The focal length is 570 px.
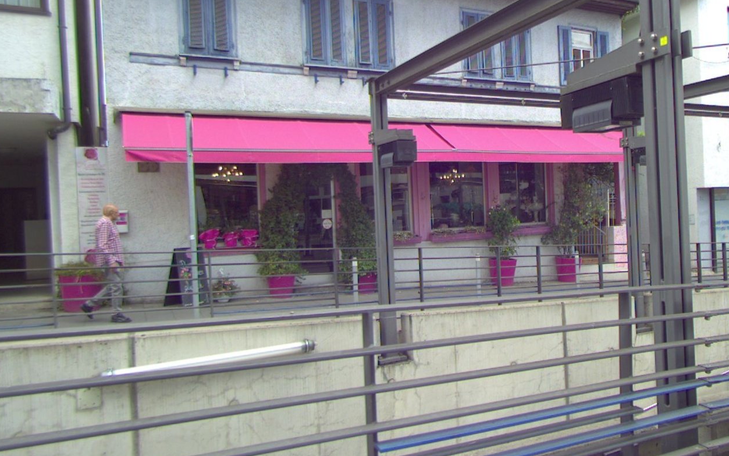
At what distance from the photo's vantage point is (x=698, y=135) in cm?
1595

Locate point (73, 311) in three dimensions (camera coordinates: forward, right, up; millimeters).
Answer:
(9216, -4235, -1180)

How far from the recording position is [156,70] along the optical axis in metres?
10.9

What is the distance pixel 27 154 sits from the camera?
53.7 ft

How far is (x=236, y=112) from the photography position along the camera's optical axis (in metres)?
11.3

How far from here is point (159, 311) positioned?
31.7 ft

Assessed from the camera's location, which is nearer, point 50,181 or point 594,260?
point 594,260

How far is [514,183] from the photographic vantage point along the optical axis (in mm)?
16203

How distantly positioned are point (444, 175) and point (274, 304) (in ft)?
21.8

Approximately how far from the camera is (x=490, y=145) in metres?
12.0

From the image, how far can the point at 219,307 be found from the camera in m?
10.1

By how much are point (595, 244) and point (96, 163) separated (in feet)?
28.4

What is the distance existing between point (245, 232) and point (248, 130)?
1943 millimetres

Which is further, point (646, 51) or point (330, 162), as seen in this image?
point (330, 162)

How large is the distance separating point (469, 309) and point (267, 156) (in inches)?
171

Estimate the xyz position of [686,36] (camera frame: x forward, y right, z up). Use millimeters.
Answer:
(2046, 1244, 709)

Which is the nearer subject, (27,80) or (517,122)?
(27,80)

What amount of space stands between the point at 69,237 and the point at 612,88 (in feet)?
33.7

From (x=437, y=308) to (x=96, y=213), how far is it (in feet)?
17.9

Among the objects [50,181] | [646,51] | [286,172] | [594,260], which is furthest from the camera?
[286,172]

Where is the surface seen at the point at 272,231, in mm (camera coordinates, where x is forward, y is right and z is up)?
(11470, -1737, -55)

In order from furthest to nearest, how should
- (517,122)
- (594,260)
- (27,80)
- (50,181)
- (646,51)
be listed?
1. (517,122)
2. (50,181)
3. (27,80)
4. (594,260)
5. (646,51)

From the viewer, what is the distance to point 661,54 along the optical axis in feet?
6.93
